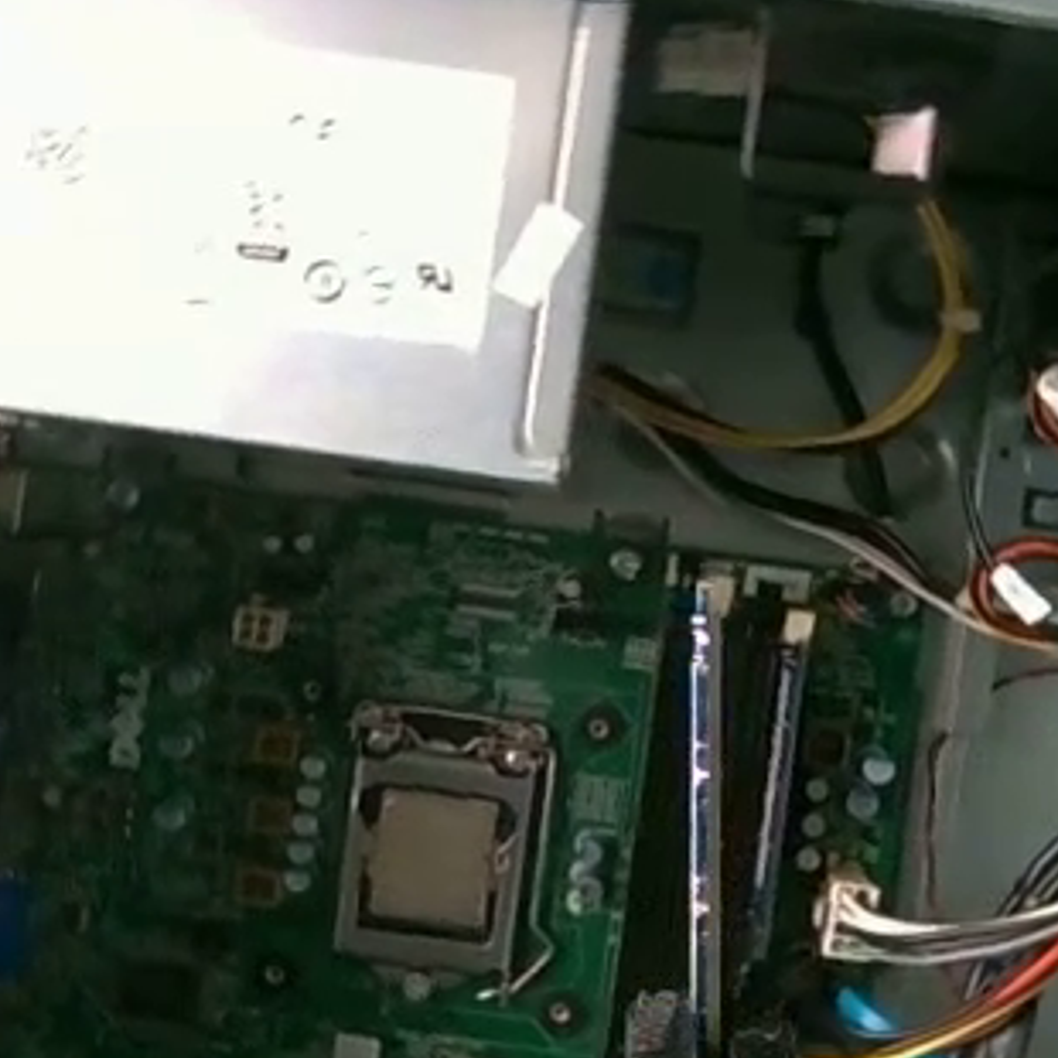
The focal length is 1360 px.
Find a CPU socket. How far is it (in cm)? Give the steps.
Location: (445, 783)
Endpoints: (427, 966), (456, 715)
Size in the image = √((456 - 427)² + (966 - 715)²) = 253 px
True size ≈ 6.4 cm
Depth = focal length · true size / size in the image = 1360 · 6.4 / 253 = 34.4 cm
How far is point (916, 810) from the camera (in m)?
0.36
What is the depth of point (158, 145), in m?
0.21
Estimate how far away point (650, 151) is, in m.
0.36
